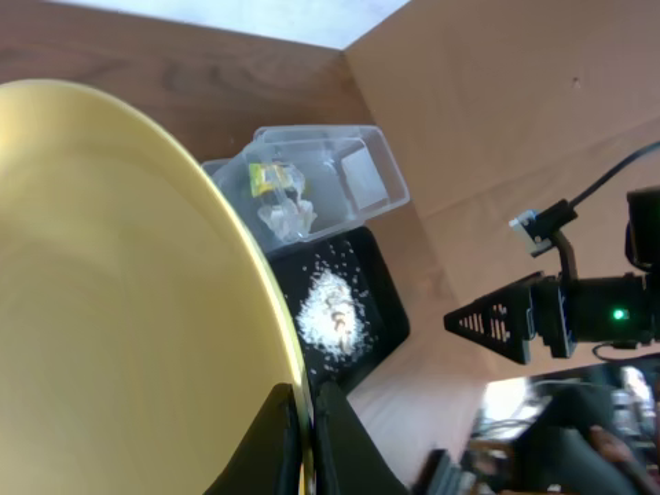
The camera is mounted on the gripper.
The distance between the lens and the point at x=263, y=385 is 119 millimeters.
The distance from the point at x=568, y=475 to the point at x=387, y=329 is 1242 millimeters.
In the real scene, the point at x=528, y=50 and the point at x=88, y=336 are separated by 874 millimeters, point to point.
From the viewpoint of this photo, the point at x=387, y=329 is 728 millimeters away.
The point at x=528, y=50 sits 812 millimeters from the camera.
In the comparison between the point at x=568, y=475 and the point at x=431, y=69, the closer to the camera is the point at x=431, y=69.
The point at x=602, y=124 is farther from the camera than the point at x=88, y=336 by 624 millimeters.
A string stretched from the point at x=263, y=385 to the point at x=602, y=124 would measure 856 millimeters.
